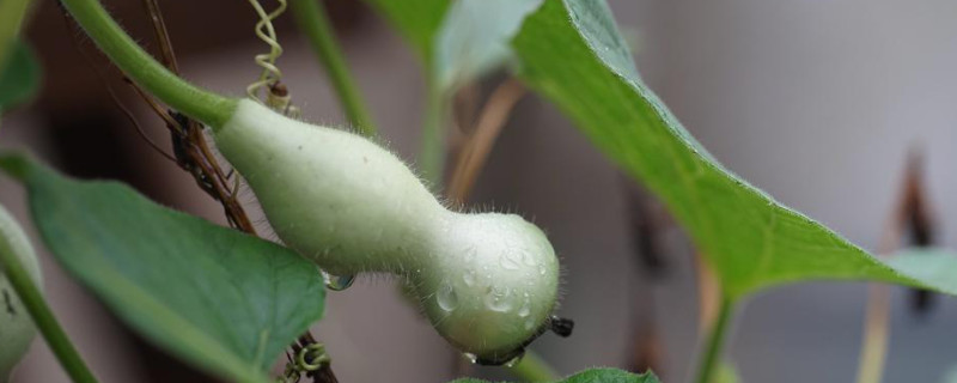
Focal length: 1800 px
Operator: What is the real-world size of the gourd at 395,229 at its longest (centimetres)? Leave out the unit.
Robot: 7.8
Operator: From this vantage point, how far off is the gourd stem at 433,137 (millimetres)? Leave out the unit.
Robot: 566
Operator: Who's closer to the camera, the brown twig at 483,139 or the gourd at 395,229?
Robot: gourd
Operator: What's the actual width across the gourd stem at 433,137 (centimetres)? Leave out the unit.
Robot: 0.6
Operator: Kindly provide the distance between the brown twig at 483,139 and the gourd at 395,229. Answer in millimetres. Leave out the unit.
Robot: 230
